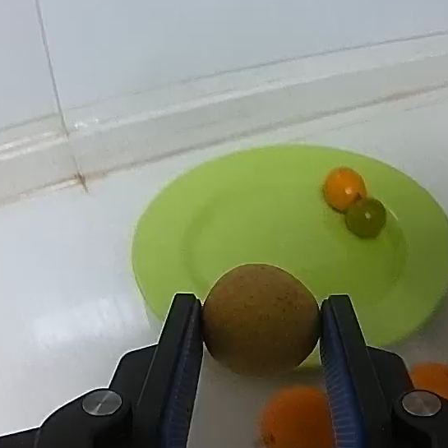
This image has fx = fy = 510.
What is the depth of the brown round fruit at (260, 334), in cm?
11.8
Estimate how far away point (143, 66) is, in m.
0.421
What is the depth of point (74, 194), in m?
0.417
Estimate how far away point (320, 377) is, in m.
0.263
